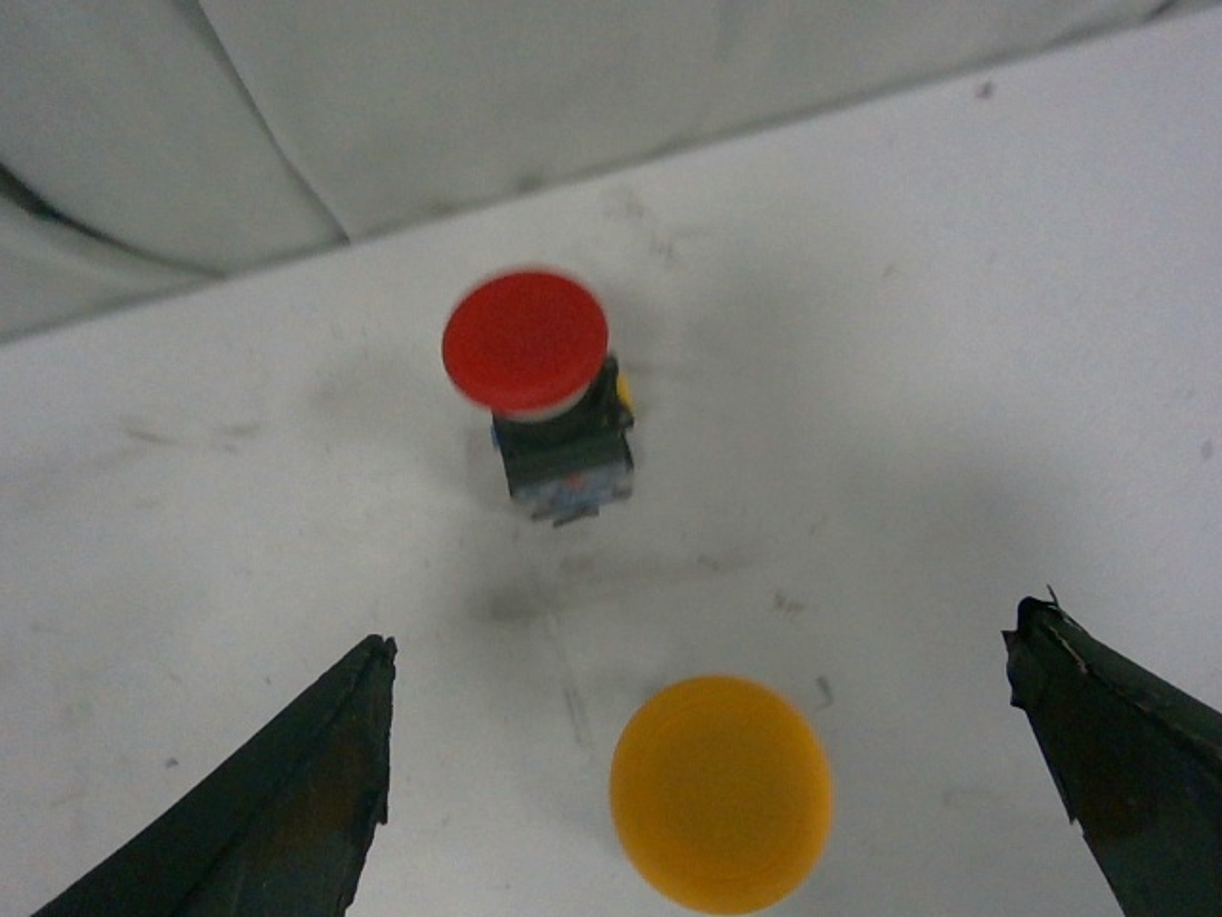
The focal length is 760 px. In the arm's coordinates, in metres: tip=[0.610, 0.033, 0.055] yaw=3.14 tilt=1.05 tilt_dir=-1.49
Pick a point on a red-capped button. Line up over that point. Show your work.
Red-capped button: at (539, 388)
Going straight down, the gripper lands at: (685, 704)
Error right in the image ≈ -0.029 m
Error up in the image ≈ 0.067 m
Image right, in the arm's axes = (cos(yaw), sin(yaw)) = (cos(3.14), sin(3.14)) = (-1.000, 0.002)
Image up, in the arm's axes = (-sin(yaw), cos(yaw)) = (-0.002, -1.000)
Move = error right * image right + error up * image up = -0.029 * (-1.000, 0.002) + 0.067 * (-0.002, -1.000) = (0.029, -0.067) m
Target = tip + move = (0.610, 0.033) + (0.029, -0.067) = (0.639, -0.034) m
Distance to move = sqrt(0.029^2 + (-0.067)^2) = 0.073 m
Lined up to begin with (within 0.02 m)? 0.073 >= 0.02, so no
